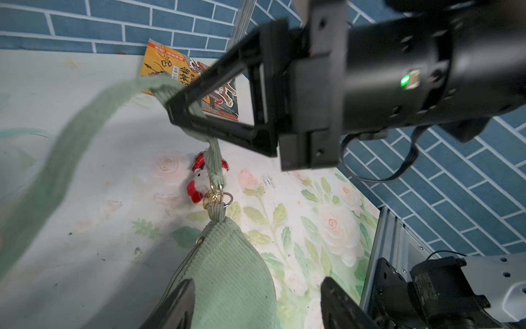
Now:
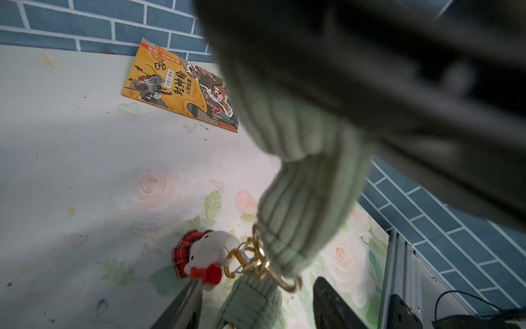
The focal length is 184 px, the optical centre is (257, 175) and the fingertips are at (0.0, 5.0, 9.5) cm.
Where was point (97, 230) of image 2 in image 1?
[128, 198]
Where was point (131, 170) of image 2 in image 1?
[149, 153]
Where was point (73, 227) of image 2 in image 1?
[109, 195]
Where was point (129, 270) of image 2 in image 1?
[155, 228]
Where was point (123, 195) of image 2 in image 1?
[145, 172]
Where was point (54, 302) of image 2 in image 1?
[103, 247]
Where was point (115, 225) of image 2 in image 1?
[141, 195]
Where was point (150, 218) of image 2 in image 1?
[168, 190]
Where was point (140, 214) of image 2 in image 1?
[159, 187]
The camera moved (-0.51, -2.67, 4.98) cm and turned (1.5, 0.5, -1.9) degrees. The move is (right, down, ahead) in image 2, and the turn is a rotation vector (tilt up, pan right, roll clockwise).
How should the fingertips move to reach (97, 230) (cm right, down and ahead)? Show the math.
Same point in image 1: (128, 198)
Lens distortion: small
With the camera's turn undone = (128, 198) rotated by (-1.5, -0.5, 1.9) degrees = (124, 199)
Parallax in y = 199 - 230 = -31 px
Pixels from centre = 199 - 175 = 24 px
Depth = (focal length * move down - pixels from centre * move ahead) / parallax = (184 * (-2.67) - 24 * 4.98) / (-31) = (-491.28 - 119.52) / (-31) = -610.8 / (-31) = 19.7 cm
Right of the camera ≈ -17.0 cm
Down from the camera ≈ 5.3 cm
Offset = (right, down, depth) - fingertips = (-17.0, 5.3, 19.7) - (0.0, 5.0, 9.5) = (-17.0, 0.3, 10.2) cm
Is that point where the fingertips would close? no
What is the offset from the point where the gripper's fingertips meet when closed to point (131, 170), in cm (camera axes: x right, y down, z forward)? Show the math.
Same point in image 1: (149, 153)
Lens distortion: small
With the camera's turn undone = (149, 153) rotated by (-1.5, -0.5, 1.9) degrees = (148, 154)
Parallax in x = 148 - 131 = 17 px
Pixels from centre = 148 - 257 = -109 px
Depth = (focal length * move right - pixels from centre * move ahead) / parallax = (184 * (-0.51) - (-109) * 4.98) / 17 = (-93.84 - (-542.82)) / 17 = 448.98 / 17 = 26.4 cm
Right of the camera = (x - centre x) * depth / focal length = (131 - 257) * 26.4 / 184 = -18.1 cm
Down from the camera = (y - centre y) * depth / focal length = (170 - 175) * 26.4 / 184 = -0.7 cm
Offset = (right, down, depth) - fingertips = (-18.1, -0.7, 26.4) - (0.0, 5.0, 9.5) = (-18.1, -5.7, 16.9) cm
Is that point where the fingertips would close? no
